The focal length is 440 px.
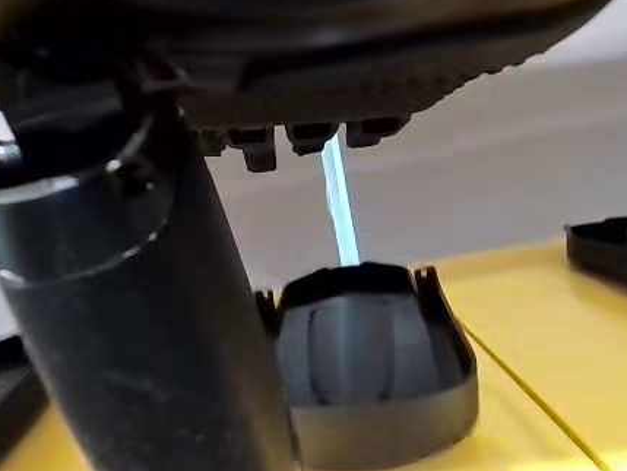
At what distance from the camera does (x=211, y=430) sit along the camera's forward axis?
0.06 meters

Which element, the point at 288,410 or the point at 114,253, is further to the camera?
the point at 288,410

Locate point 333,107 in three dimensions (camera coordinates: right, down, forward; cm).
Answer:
(0.3, -2.1, 7.2)

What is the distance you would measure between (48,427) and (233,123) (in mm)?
342

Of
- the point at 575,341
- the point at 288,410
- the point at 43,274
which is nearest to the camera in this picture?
the point at 43,274

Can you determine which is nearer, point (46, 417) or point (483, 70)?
point (483, 70)

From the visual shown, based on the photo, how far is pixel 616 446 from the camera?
22.3 cm

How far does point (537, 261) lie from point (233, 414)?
491 mm

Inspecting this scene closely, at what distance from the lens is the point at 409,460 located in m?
0.22

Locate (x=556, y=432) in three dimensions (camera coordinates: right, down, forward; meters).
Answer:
(0.123, 0.100, 0.238)

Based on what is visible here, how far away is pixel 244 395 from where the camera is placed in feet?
0.21

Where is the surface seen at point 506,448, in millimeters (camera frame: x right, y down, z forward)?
(96, 107, 233)

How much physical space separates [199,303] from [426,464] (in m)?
0.21

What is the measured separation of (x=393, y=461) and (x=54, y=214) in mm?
221

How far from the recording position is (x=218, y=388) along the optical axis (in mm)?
60

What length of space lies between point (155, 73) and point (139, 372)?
0.04 m

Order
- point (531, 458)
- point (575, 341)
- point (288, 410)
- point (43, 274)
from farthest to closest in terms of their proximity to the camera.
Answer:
point (575, 341)
point (531, 458)
point (288, 410)
point (43, 274)

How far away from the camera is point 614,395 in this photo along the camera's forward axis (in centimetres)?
25.9

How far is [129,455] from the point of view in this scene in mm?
58

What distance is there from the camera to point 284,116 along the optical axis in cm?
7.3

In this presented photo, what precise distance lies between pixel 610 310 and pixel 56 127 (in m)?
0.40

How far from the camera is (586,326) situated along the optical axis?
1.107 feet

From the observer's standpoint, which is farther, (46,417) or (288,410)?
(46,417)
